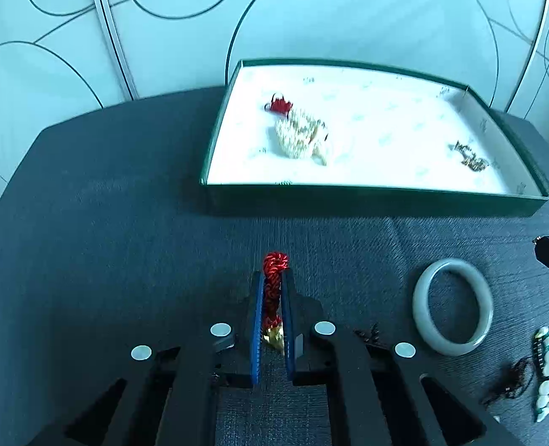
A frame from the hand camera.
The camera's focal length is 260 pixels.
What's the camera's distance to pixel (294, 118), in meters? That's 0.231 m.
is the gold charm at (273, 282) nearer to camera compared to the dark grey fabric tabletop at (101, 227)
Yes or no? yes
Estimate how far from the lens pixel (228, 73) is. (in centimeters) It's 32.4 cm away.
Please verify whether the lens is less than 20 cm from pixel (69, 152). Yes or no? no
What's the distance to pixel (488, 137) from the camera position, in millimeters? Roughly 238 mm from the viewpoint.
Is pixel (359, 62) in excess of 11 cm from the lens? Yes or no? yes
